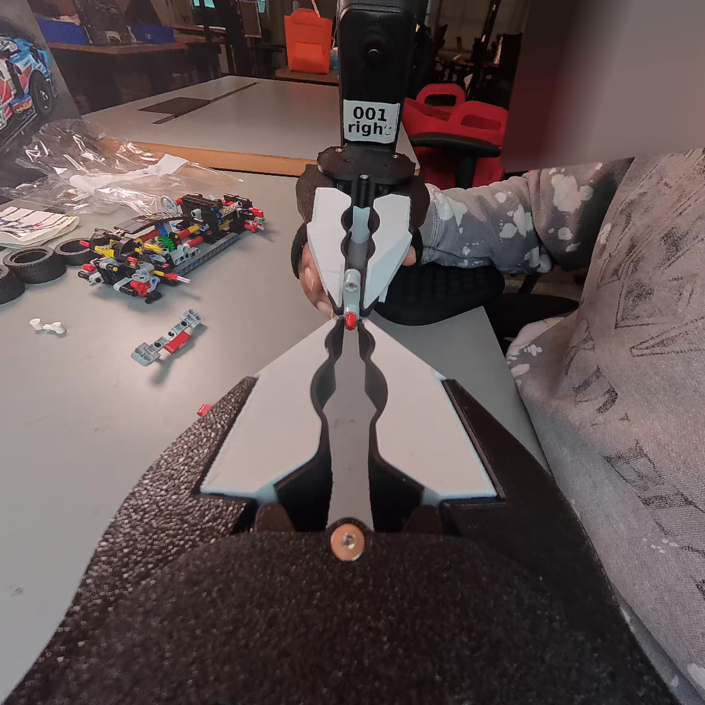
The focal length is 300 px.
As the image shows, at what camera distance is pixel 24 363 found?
0.818 ft

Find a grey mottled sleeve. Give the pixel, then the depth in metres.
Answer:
(496,228), 0.348 metres

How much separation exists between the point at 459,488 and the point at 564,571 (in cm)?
2.1

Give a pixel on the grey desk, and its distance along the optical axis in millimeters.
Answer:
[95, 419], 220 millimeters

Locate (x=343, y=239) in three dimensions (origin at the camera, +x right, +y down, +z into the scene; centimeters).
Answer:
(-0.5, -6.5, 17.2)

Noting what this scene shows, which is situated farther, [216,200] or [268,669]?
[216,200]

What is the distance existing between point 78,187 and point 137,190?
0.071 metres

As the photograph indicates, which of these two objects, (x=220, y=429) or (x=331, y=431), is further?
(x=331, y=431)

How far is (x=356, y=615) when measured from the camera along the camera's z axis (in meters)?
0.043

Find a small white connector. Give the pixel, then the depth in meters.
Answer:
(47, 326), 0.271 meters

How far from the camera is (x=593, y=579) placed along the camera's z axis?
0.051 meters

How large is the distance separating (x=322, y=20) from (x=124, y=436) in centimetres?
287.5

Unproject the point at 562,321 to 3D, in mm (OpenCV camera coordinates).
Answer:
(215, -32, 302)

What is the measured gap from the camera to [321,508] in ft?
0.624

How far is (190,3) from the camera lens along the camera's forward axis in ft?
11.746

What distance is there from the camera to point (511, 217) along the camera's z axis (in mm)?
345

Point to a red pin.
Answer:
(349, 320)

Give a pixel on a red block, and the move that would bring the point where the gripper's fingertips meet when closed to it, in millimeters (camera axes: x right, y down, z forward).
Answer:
(179, 342), offset (-157, 6, 115)

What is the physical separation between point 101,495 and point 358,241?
244 mm

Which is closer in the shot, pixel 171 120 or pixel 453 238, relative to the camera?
pixel 453 238

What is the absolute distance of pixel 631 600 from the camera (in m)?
0.157

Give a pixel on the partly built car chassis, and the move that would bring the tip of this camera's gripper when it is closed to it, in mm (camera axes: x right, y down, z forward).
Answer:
(172, 244), offset (-212, -112, 194)

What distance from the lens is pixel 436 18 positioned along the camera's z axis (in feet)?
14.370
